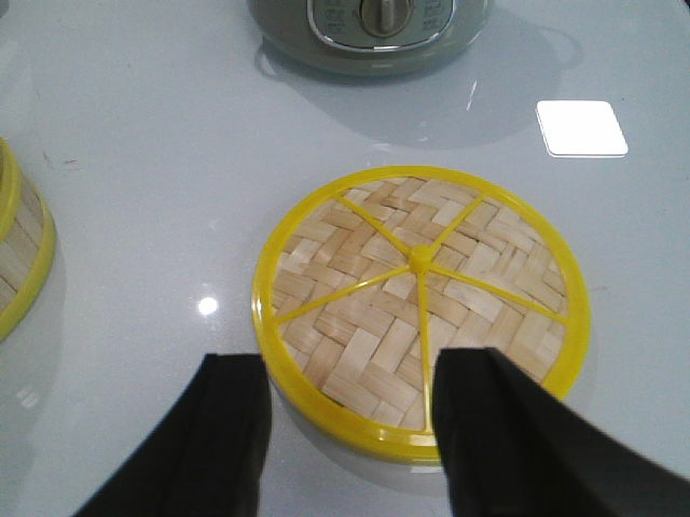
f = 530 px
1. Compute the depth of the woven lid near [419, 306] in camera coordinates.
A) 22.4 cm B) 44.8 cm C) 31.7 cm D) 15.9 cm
C
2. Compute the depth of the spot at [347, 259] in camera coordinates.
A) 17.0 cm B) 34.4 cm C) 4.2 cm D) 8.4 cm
B
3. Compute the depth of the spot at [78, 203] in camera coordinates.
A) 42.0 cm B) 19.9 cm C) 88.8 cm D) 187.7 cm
A
